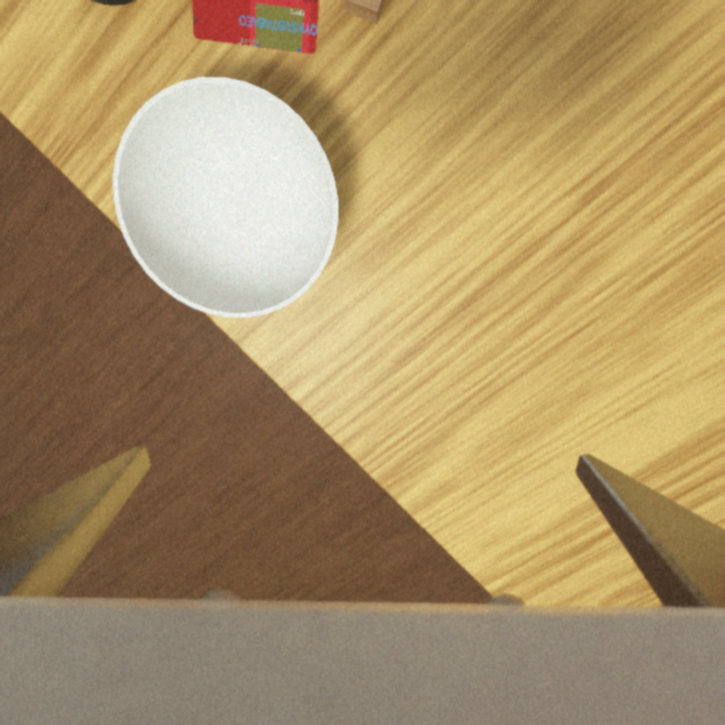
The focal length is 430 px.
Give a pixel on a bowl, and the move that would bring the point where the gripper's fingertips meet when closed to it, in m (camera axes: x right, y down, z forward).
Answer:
(225, 197), offset (-0.107, -0.152, 0.230)

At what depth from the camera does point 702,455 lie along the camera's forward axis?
412 millimetres

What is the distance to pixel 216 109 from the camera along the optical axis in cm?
29.0

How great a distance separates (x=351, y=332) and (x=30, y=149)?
4.459 ft

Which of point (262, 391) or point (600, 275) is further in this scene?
point (262, 391)

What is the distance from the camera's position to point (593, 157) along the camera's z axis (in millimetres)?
321

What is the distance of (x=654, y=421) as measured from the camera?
0.400 meters

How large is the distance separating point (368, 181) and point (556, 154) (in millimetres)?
141

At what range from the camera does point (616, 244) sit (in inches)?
13.50

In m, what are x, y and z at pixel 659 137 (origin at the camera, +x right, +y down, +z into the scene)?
(0.217, -0.164, 0.315)

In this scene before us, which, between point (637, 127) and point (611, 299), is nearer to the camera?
point (637, 127)

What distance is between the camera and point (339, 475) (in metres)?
1.577

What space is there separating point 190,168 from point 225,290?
9.2 centimetres

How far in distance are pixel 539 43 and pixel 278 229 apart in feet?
0.737

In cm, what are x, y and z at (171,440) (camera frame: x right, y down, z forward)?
(-68.5, 28.1, 154.3)

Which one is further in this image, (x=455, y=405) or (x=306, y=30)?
(x=455, y=405)

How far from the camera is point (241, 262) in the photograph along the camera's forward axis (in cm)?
34.9

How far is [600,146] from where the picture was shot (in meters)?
0.318
